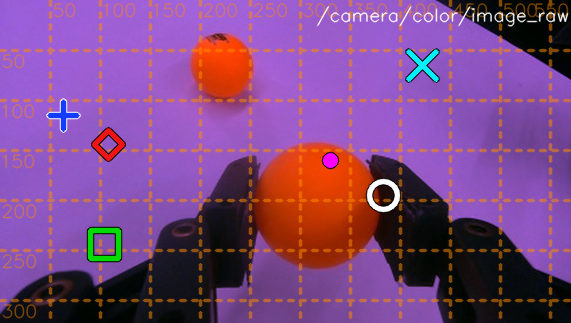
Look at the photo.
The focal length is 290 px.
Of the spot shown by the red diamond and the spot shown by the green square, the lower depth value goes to the spot shown by the green square.
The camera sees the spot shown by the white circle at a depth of 3.1 inches.
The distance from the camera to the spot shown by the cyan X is 11.6 inches.
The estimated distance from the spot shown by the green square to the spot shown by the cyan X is 12.0 inches.
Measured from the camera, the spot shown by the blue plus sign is 6.6 inches away.
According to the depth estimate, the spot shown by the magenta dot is 3.0 inches from the camera.
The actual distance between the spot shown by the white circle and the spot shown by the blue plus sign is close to 7.1 inches.
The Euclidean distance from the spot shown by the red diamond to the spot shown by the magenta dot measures 5.6 inches.
